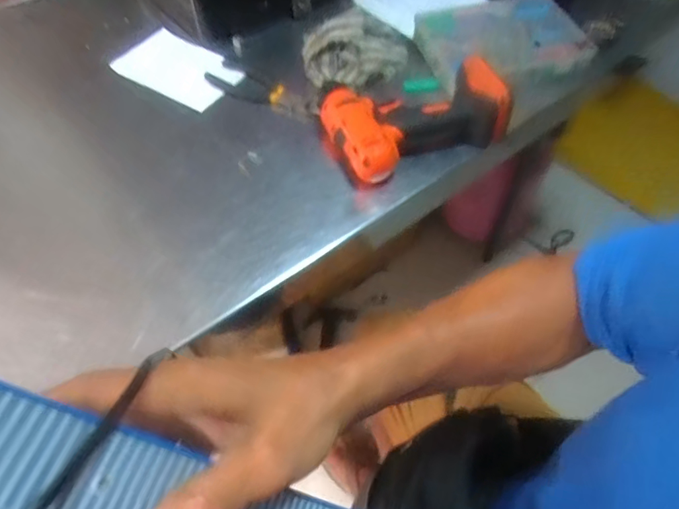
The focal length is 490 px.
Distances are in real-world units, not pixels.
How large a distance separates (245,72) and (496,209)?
33.07 inches

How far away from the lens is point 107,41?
641mm

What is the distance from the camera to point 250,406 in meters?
0.222

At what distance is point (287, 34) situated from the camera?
700 mm

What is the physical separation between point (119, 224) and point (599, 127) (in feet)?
4.626

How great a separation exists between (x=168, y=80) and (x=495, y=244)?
3.397 feet

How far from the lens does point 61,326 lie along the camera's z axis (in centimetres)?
42.6

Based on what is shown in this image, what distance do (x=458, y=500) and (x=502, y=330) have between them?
195 mm

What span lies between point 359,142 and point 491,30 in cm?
24.6

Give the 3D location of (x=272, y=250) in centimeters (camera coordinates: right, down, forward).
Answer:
(-6.4, -0.3, 47.1)

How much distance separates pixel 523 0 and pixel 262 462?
25.89 inches

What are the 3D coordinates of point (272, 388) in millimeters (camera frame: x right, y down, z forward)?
(-31, 62, 229)

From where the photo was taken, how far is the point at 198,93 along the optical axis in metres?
0.597

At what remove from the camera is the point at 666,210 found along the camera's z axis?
5.173 ft

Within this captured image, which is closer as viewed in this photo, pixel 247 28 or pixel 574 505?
pixel 574 505

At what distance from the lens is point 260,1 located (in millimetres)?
646

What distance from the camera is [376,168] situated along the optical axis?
0.495 m

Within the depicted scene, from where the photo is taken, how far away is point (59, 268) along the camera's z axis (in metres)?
0.448

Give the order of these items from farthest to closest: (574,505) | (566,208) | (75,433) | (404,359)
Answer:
(566,208) → (574,505) → (404,359) → (75,433)

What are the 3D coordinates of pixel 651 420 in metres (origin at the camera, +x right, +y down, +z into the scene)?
(0.173, 0.092, 0.267)

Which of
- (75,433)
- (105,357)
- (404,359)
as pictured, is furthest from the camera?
(105,357)

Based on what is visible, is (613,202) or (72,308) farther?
(613,202)

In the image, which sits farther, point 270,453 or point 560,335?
point 560,335
